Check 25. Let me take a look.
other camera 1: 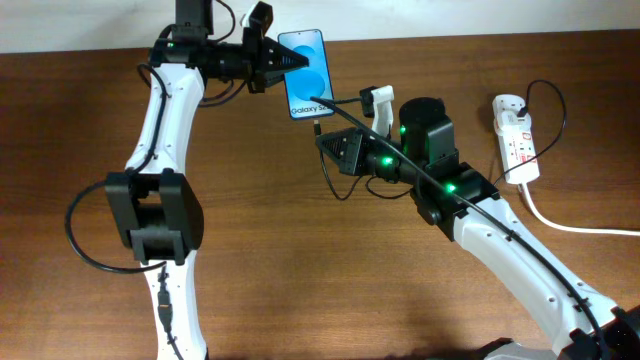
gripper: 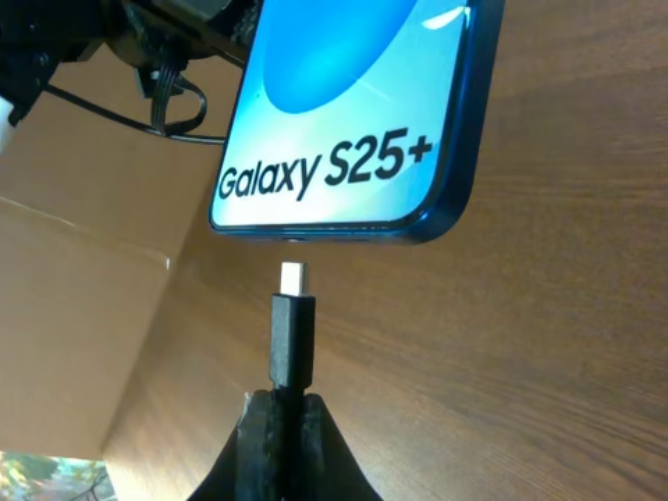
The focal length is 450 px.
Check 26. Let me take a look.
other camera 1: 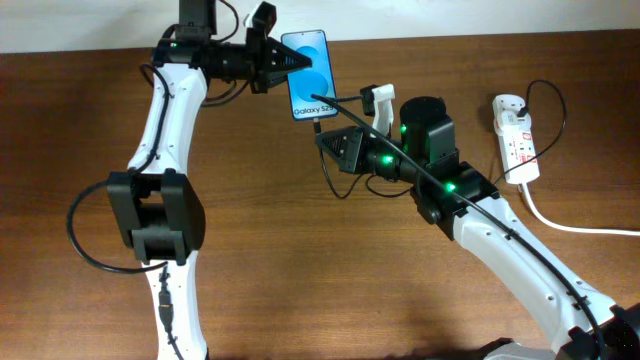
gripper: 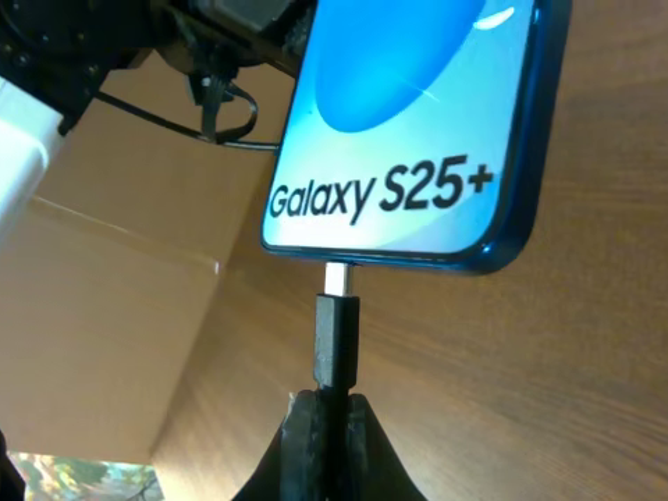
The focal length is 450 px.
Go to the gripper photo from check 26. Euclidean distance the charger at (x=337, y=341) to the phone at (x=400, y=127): 45 mm
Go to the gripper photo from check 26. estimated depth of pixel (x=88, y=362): 785 mm
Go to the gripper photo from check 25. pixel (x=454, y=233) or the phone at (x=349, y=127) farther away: pixel (x=454, y=233)
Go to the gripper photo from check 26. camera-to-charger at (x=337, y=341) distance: 95 mm
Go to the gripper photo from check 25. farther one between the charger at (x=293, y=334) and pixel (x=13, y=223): pixel (x=13, y=223)
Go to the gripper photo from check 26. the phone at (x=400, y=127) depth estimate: 85 mm
